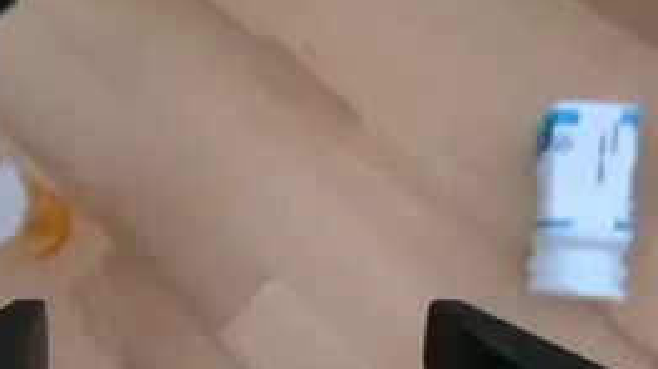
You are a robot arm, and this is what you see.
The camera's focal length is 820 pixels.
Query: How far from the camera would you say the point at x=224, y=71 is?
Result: 45.1 cm, roughly.
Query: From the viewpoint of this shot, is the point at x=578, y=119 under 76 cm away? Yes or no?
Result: yes
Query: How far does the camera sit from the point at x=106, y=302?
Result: The depth is 43.3 cm.
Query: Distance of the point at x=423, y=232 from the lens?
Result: It's 42.2 cm away.
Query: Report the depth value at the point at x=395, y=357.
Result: Close to 41.1 cm.
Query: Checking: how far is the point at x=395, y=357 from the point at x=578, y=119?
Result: Around 13.8 cm.
